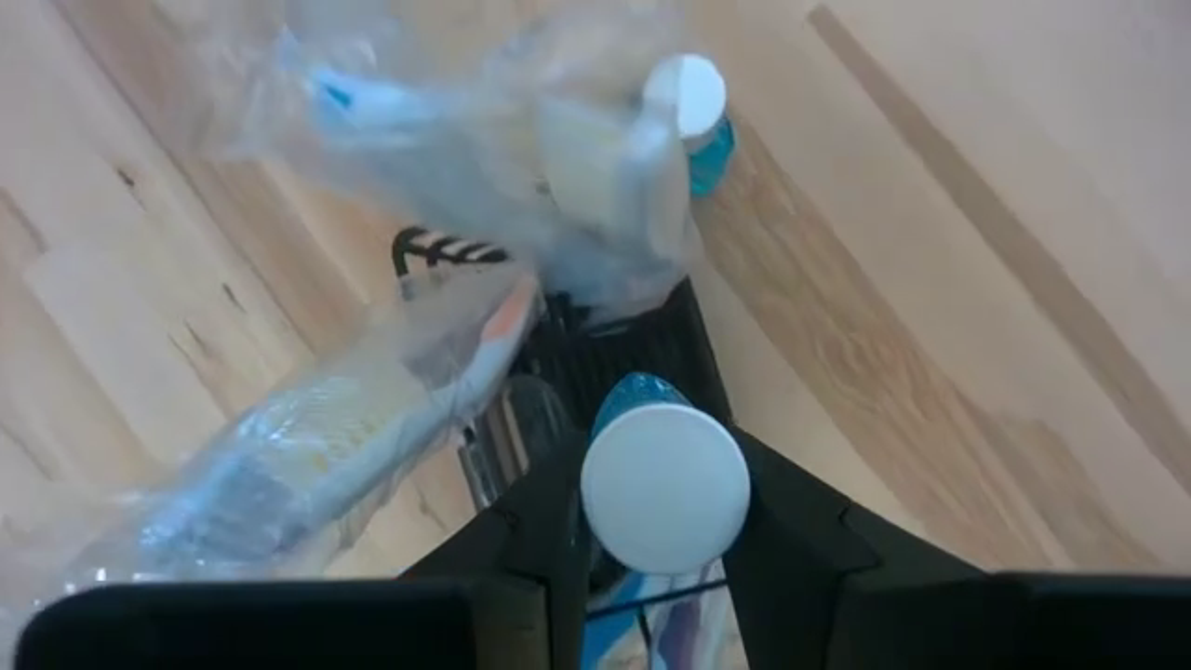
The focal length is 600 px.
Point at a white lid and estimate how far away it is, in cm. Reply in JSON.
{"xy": [663, 482], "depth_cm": 8.0}
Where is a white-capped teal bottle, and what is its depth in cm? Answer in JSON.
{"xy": [689, 86], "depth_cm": 16.2}
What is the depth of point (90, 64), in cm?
28.0
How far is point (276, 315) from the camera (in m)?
0.27
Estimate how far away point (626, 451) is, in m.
0.08
